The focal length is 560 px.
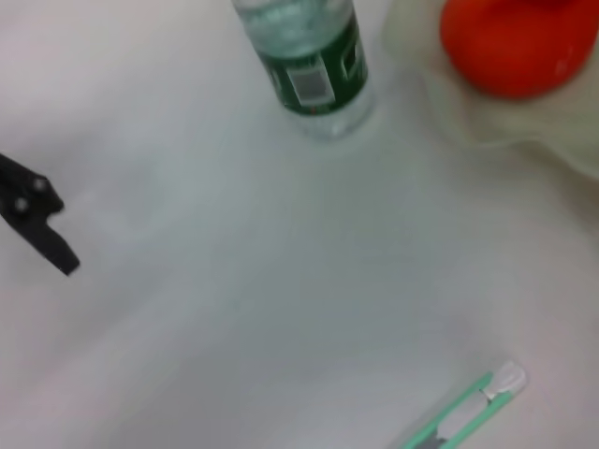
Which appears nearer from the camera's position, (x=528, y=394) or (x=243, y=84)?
(x=528, y=394)

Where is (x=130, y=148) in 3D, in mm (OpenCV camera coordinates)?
(-127, -56, 413)

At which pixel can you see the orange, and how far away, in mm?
[517, 42], 312 mm

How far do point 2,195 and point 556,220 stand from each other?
277mm

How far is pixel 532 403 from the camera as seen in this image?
0.906 ft

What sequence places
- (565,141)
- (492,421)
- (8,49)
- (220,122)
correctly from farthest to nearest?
(8,49), (220,122), (565,141), (492,421)

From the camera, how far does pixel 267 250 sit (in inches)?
13.71

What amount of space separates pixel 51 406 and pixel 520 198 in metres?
0.298

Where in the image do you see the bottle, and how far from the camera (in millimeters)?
(314,65), 307 millimeters

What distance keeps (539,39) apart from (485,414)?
0.200 meters

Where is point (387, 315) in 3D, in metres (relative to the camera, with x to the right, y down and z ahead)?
(0.045, 0.050, 0.312)

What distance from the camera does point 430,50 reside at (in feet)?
1.094

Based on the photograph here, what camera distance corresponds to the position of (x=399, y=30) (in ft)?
1.089

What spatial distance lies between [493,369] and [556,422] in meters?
0.036

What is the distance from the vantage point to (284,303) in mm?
330

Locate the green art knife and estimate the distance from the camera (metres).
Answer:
(465, 413), 0.281 metres

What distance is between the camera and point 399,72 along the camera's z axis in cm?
38.3

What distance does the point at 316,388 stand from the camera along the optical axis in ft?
0.998

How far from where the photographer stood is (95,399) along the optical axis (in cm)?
33.3

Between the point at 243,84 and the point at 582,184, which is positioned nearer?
the point at 582,184
